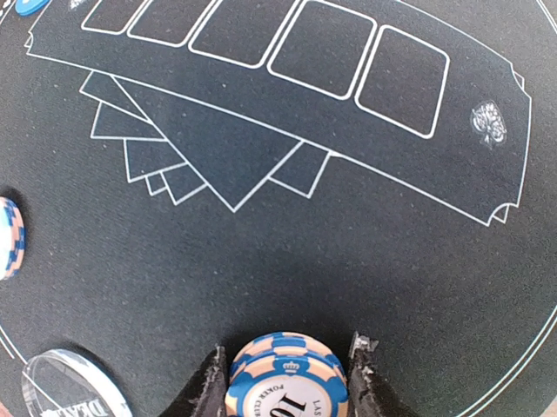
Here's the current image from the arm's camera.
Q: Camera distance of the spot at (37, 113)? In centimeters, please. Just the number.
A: 10.4
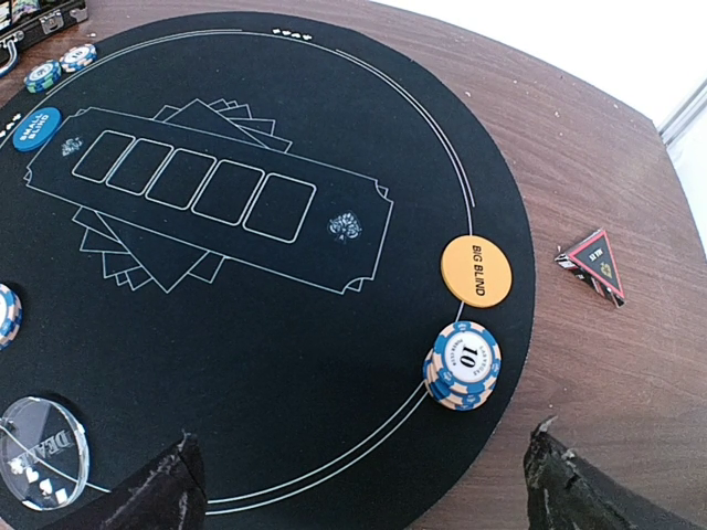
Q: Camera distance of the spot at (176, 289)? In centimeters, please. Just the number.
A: 18.9
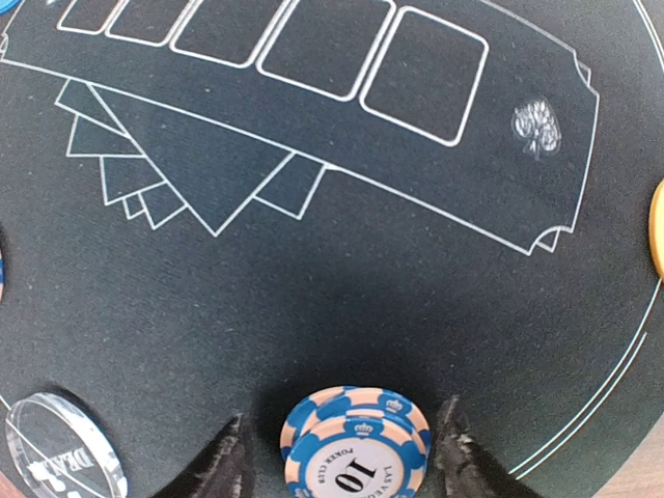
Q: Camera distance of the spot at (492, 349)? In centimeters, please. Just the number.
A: 10.1
